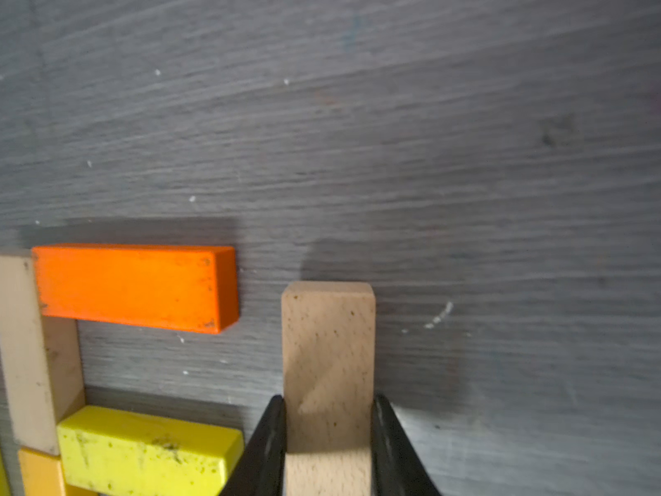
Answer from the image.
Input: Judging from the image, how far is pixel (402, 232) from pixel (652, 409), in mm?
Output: about 88 millimetres
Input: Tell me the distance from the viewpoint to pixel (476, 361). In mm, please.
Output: about 92 millimetres
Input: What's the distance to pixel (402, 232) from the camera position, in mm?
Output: about 93 millimetres
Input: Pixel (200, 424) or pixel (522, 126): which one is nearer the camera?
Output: pixel (522, 126)
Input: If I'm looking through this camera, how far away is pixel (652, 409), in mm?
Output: about 81 millimetres
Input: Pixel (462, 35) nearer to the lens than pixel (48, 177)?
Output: yes
